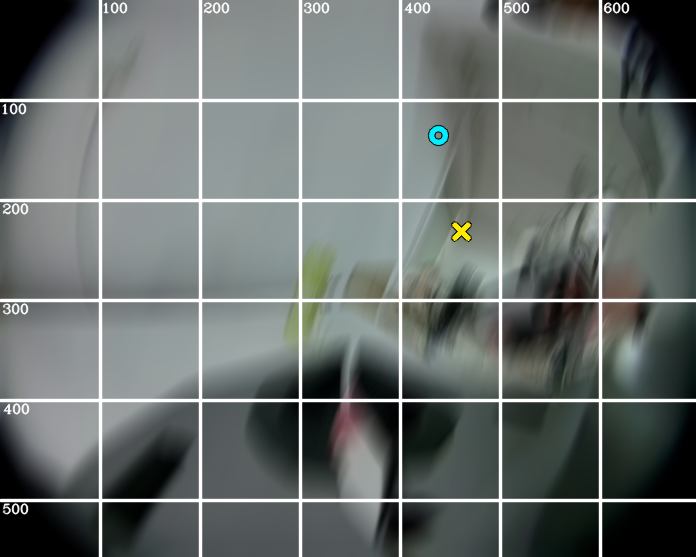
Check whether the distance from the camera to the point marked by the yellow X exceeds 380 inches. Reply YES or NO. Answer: NO
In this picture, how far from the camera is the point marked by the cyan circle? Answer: 37.5 inches from the camera.
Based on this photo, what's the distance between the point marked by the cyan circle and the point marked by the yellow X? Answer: 173.9 inches or so.
